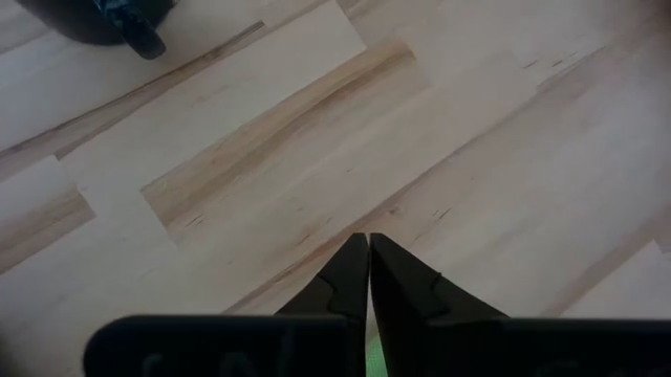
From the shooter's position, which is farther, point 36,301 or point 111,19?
point 36,301

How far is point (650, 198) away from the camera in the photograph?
0.845 ft

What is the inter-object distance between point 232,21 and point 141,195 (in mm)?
128

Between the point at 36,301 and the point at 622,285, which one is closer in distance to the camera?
the point at 36,301

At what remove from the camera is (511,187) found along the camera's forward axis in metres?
0.243

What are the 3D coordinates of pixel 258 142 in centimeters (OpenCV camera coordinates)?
(-5.2, -3.2, 22.2)

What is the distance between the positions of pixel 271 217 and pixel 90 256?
0.111 metres

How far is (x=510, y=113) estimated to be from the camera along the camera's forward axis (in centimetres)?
24.7

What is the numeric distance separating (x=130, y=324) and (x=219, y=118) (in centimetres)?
20.3

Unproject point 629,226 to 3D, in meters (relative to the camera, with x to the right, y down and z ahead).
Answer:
(0.221, 0.027, 0.254)

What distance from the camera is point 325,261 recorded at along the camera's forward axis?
0.223m

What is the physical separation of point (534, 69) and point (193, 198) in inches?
10.21

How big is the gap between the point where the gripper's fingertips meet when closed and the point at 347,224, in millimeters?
117

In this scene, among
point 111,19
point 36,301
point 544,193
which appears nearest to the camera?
point 111,19

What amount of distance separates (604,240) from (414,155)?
15.9 cm

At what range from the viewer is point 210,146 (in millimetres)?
218

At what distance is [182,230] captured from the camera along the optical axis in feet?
0.698

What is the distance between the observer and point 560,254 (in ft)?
0.805

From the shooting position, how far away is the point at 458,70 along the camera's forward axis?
0.799 ft

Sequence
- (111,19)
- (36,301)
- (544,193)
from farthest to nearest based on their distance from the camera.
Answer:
1. (544,193)
2. (36,301)
3. (111,19)

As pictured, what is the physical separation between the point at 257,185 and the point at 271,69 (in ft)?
0.258

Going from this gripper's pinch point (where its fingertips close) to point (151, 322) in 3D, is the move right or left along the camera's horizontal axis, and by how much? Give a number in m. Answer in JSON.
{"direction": "left", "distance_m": 0.029}

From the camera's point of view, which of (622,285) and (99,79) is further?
(622,285)

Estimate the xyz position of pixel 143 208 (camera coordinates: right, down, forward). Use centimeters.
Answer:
(-12.1, 1.1, 21.0)

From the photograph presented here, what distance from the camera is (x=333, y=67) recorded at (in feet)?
0.761

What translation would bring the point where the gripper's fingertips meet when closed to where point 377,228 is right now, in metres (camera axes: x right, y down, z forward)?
(0.017, 0.006, 0.120)

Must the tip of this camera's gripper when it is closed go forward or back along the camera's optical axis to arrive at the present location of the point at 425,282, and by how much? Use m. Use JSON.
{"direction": "back", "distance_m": 0.039}
